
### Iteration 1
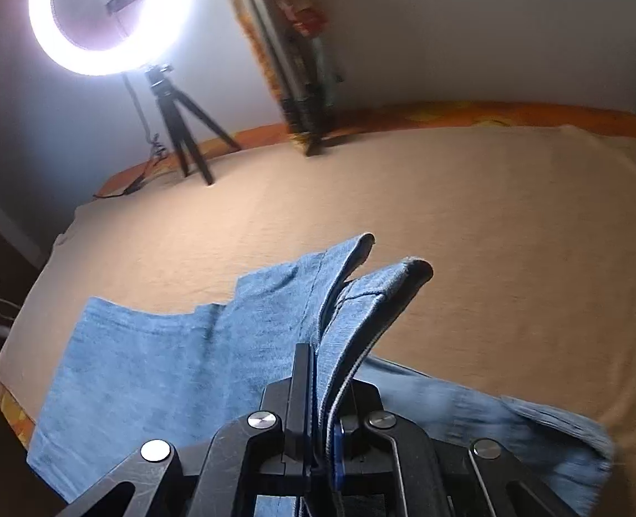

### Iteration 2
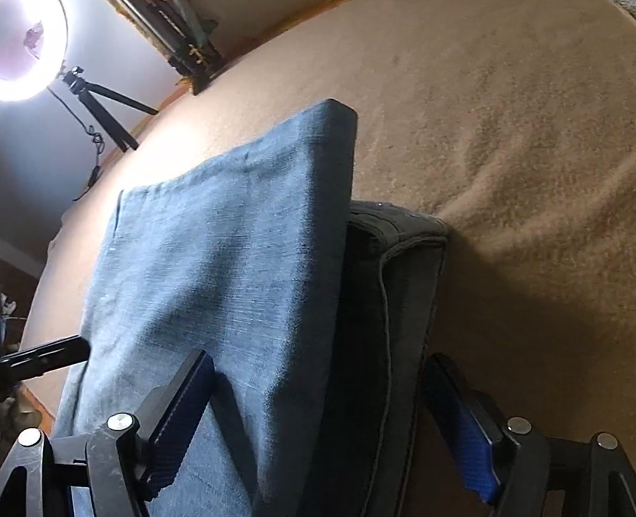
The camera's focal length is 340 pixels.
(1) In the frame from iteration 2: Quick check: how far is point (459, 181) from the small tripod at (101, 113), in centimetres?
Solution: Just about 58.7 cm.
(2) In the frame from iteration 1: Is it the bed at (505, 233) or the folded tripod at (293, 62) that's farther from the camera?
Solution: The folded tripod, I'd say.
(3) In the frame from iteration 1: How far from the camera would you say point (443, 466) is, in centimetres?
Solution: That's 6.5 cm.
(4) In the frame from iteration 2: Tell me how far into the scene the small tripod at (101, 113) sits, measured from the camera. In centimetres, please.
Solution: That's 46.8 cm.
